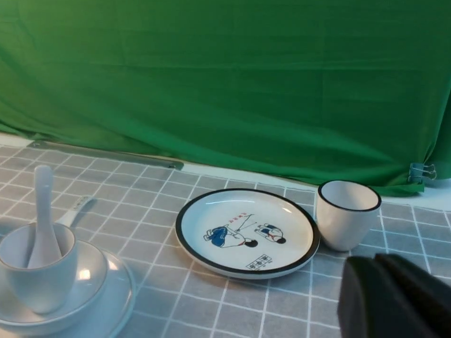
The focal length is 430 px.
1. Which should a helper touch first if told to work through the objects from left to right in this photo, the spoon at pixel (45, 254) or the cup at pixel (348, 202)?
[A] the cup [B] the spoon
B
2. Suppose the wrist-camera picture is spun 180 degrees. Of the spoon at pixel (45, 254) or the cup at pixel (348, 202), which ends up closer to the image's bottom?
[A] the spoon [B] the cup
B
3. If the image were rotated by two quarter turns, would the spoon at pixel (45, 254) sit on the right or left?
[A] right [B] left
A
